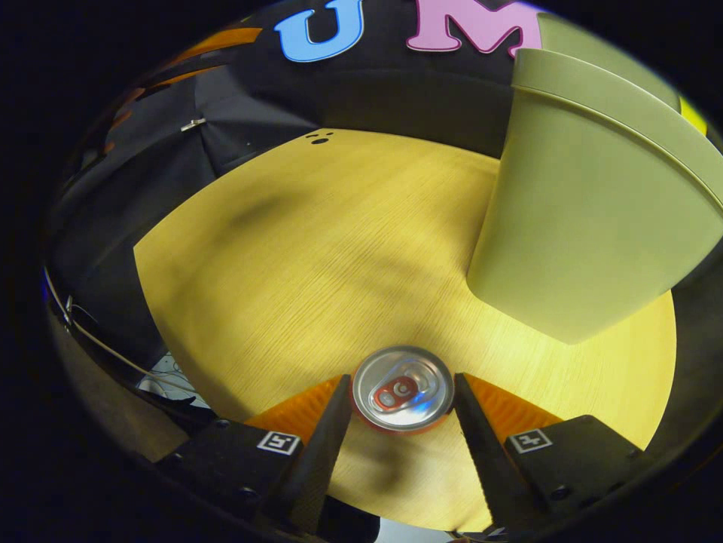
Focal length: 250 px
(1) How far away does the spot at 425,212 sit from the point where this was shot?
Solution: 34 cm
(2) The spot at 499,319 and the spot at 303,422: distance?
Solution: 22 cm
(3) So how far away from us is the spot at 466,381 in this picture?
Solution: 12 cm
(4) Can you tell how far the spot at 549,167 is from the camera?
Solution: 10 cm
